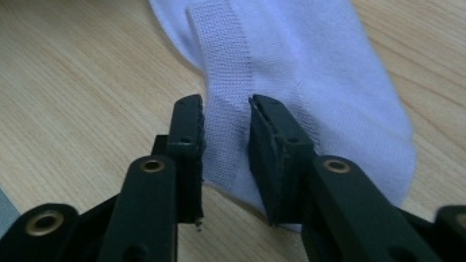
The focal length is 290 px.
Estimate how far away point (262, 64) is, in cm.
9.3
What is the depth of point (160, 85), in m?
0.125
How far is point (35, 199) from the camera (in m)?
0.113
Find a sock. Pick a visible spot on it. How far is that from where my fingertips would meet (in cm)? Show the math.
Where the fingertips would meet: at (224, 116), depth ≈ 11.2 cm
Sock: at (273, 41), depth ≈ 9.5 cm
Ahead = object depth − fingertip depth = 9.5 − 11.2 = -1.7 cm
Right of the fingertips ≈ 1.5 cm
Down from the fingertips ≈ -2.5 cm
Distance = √(ahead² + right² + down²) = √((-1.7)² + 1.5² + (-2.5)²) = 3.4 cm
